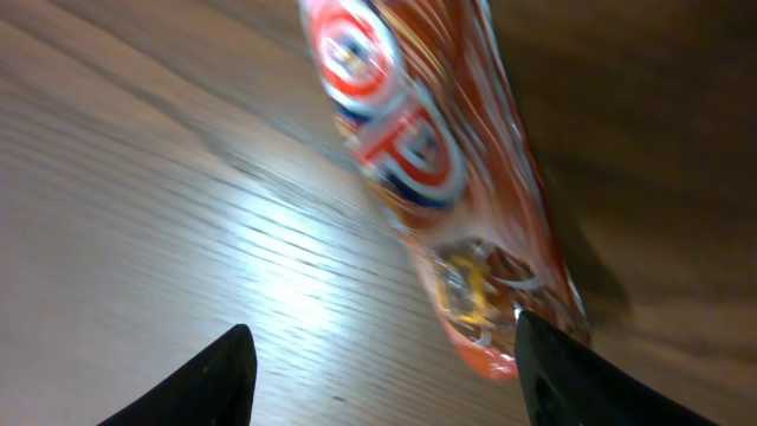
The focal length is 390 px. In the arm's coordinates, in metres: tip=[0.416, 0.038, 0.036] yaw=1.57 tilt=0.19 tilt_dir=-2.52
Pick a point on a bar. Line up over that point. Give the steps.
Bar: pixel (437, 154)
Going straight down, the gripper lands at: (389, 271)
Offset right in the picture ≈ 0.014 m
Offset up in the picture ≈ 0.046 m
Picture right, in the arm's axes = (cos(yaw), sin(yaw)) = (cos(1.57), sin(1.57)) = (0.001, 1.000)
Picture up, in the arm's axes = (-sin(yaw), cos(yaw)) = (-1.000, 0.001)
Move = offset right * picture right + offset up * picture up = 0.014 * (0.001, 1.000) + 0.046 * (-1.000, 0.001) = (-0.046, 0.014) m
Goal = tip + move = (0.416, 0.038) + (-0.046, 0.014) = (0.370, 0.052) m
Distance to move = sqrt((-0.046)^2 + 0.014^2) = 0.048 m
Lined up before the move (within 0.02 m)? 0.048 >= 0.02, so no
